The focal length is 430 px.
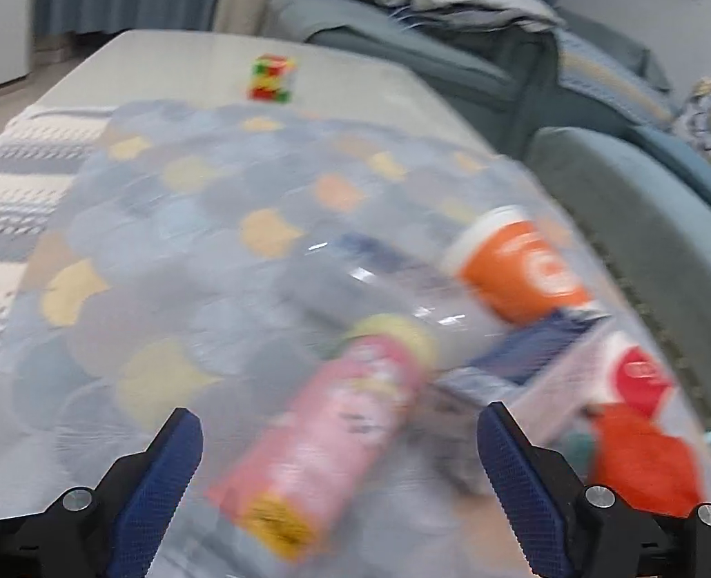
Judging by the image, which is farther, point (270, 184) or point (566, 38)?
point (566, 38)

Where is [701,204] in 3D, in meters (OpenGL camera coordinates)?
(0.977, 0.247, -0.884)

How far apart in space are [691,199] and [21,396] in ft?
4.398

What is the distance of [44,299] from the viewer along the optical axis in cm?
20.9

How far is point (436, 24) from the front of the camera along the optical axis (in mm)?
1222

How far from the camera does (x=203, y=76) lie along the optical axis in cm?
55.8

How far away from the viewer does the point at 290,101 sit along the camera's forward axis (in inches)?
21.77

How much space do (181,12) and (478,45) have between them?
1.341m

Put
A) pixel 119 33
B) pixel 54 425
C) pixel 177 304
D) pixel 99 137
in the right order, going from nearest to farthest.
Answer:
pixel 54 425 → pixel 177 304 → pixel 99 137 → pixel 119 33

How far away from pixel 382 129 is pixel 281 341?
1.221 feet

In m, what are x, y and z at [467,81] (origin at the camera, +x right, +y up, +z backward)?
(0.343, 0.629, -1.153)

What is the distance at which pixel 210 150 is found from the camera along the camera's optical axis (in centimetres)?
37.2

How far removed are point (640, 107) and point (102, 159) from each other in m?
1.533

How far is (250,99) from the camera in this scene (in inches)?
20.57

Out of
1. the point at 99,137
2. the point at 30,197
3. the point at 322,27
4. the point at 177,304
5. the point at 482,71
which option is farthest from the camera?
the point at 482,71

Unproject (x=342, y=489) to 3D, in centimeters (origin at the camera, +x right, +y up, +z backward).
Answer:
(-0.5, -7.7, -15.2)

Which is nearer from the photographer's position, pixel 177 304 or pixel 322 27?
pixel 177 304

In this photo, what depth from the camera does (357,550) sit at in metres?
0.167

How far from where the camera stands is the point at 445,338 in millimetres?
235

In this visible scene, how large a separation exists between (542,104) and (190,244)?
3.942 feet

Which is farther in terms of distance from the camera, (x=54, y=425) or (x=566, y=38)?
(x=566, y=38)

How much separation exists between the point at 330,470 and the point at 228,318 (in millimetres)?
125

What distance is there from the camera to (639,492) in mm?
162
